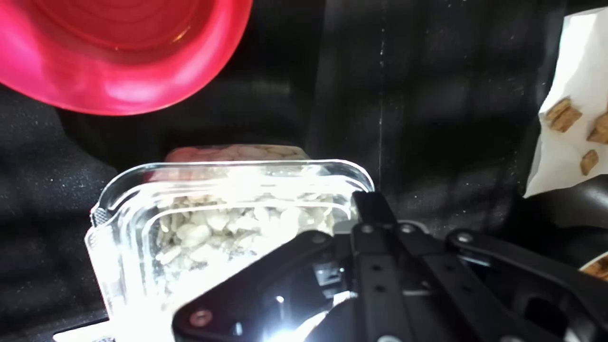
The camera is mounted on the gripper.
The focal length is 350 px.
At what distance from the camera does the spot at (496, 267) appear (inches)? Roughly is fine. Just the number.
4
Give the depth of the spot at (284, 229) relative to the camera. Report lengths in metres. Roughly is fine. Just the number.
0.21
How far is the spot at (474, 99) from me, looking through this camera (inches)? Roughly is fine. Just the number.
10
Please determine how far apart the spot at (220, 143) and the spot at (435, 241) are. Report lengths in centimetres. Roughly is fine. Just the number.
15
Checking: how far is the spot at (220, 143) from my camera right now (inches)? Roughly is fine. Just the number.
9
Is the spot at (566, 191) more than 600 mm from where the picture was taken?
No.
